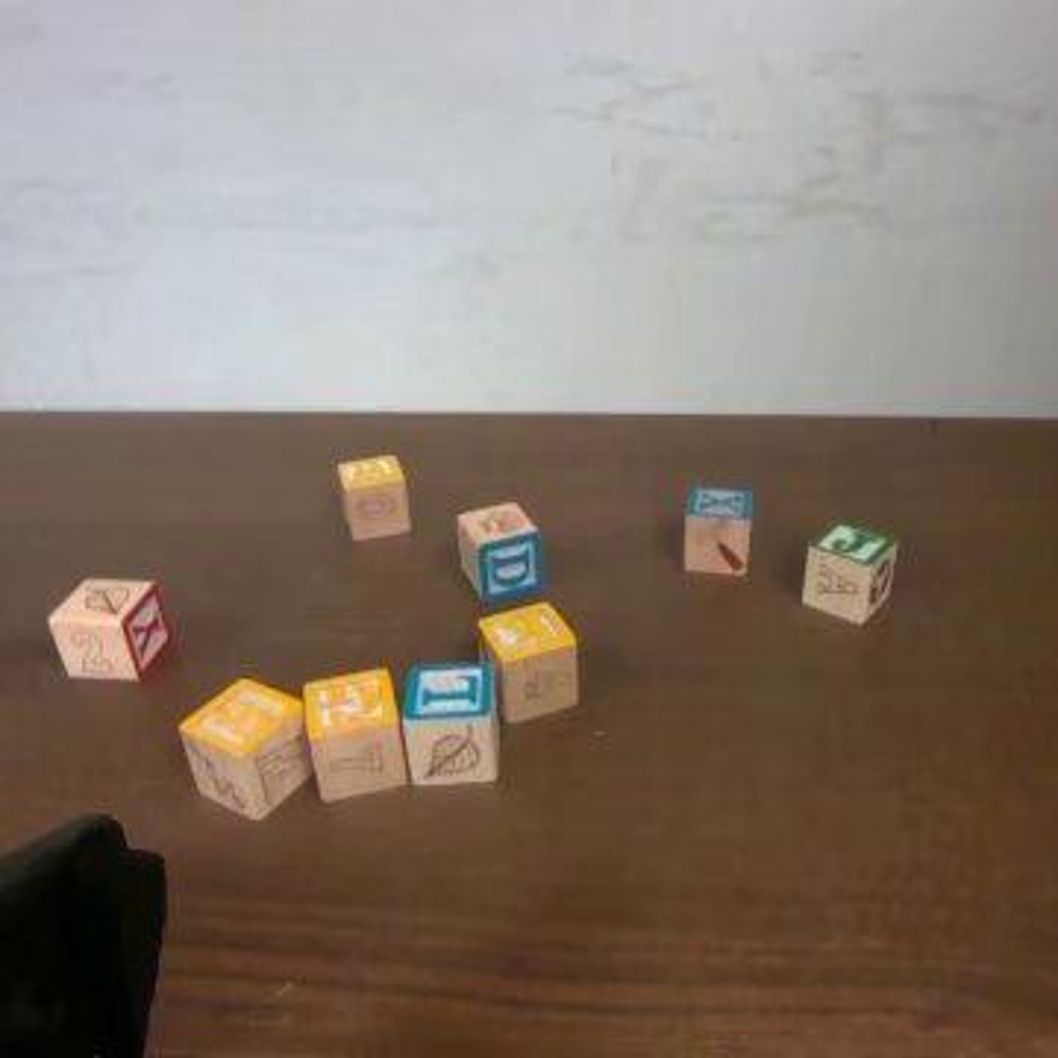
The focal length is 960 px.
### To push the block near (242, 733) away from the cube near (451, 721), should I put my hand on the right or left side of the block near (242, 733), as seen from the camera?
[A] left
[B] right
B

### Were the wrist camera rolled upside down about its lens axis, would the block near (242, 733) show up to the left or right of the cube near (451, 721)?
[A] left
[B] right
B

